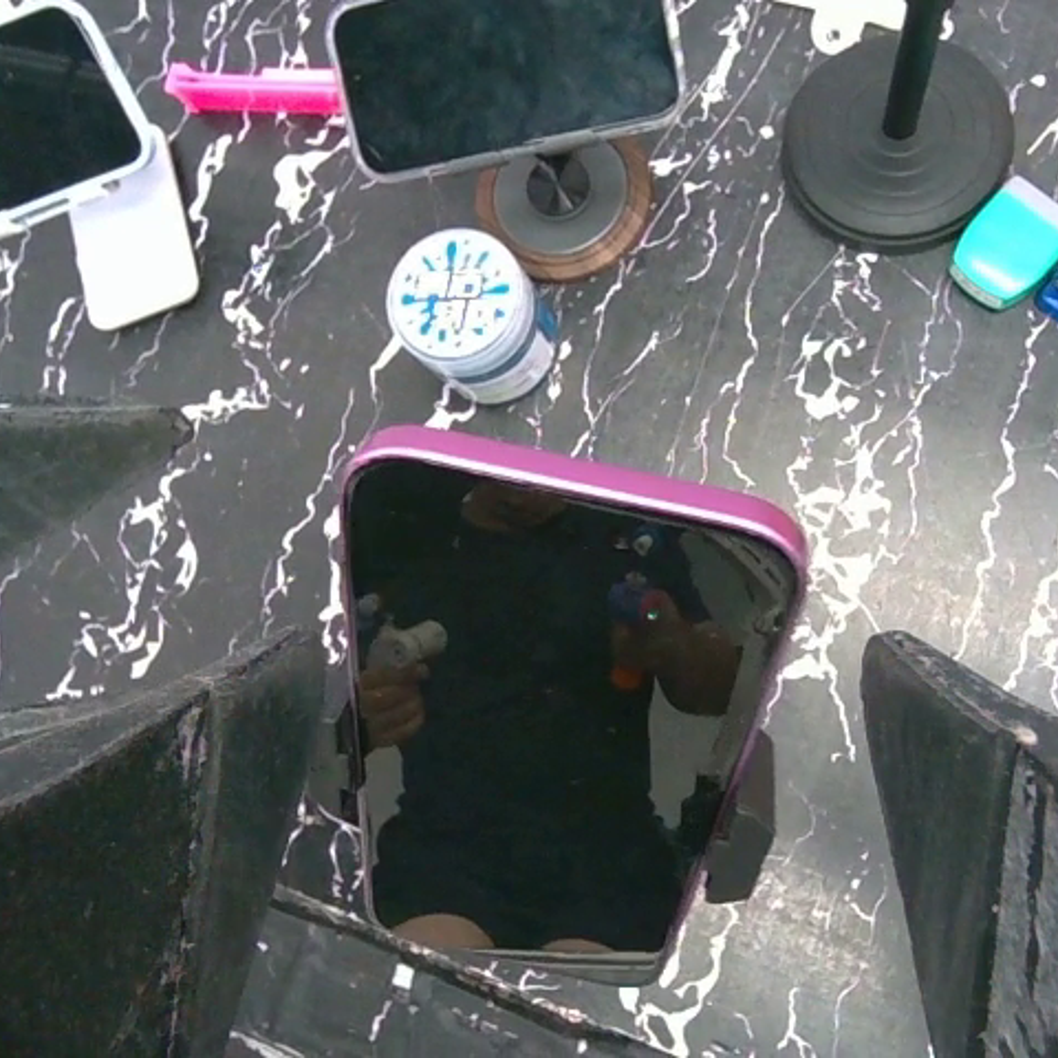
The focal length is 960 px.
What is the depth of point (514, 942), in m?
0.21
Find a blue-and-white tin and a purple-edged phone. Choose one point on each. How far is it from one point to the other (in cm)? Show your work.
Blue-and-white tin: pixel (470, 320), depth ≈ 42.6 cm
Purple-edged phone: pixel (576, 589), depth ≈ 14.5 cm
Offset in the image plane ≈ 12.4 cm
Depth offset = 42.6 − 14.5 = 28.1 cm
Straight-line distance = √(offset in the image plane² + depth offset²) = √(12.4² + 28.1²) = 30.7 cm
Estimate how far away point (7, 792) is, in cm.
8.2
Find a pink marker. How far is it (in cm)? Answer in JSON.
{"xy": [276, 89], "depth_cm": 51.5}
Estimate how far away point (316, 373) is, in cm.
51.1
